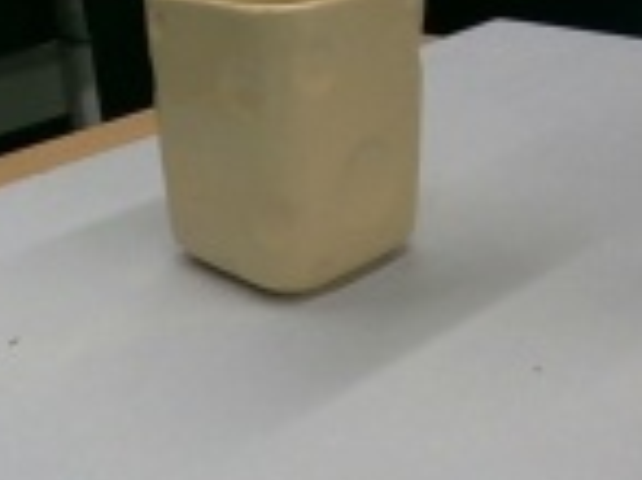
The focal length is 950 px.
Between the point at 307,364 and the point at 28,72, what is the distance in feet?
5.64

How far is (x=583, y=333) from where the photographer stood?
342mm

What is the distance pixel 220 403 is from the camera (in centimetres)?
30.5

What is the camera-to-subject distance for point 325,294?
1.221 ft

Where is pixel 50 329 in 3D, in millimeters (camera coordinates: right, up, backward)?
(-104, -34, -353)

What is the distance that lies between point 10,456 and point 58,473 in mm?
20

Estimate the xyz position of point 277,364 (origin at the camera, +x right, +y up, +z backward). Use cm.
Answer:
(-1.6, -4.3, -32.7)

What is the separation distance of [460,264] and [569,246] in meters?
0.05

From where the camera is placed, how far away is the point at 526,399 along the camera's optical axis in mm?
307

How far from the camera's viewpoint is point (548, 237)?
0.41m

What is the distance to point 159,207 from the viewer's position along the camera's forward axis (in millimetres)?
458

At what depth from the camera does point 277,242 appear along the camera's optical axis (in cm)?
35.1

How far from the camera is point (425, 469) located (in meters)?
0.28

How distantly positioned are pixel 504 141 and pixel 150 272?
218mm

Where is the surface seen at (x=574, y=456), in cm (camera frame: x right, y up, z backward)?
(7.3, -6.3, -27.9)

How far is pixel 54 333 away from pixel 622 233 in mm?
239

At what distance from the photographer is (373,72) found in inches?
13.60
